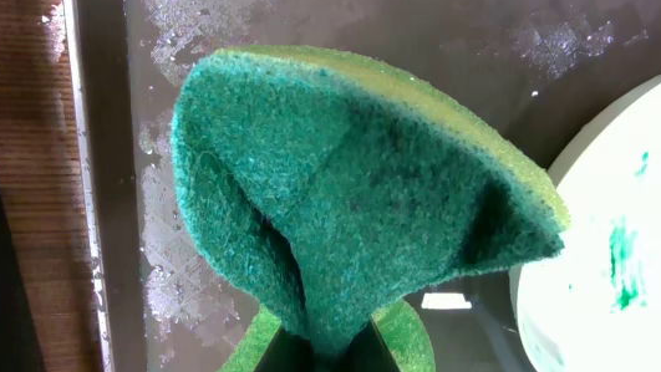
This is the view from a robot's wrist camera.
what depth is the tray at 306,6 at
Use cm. 14.1 centimeters
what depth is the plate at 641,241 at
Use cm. 20.0 centimeters
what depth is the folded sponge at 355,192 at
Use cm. 6.7 centimeters
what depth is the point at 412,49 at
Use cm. 15.2 centimeters
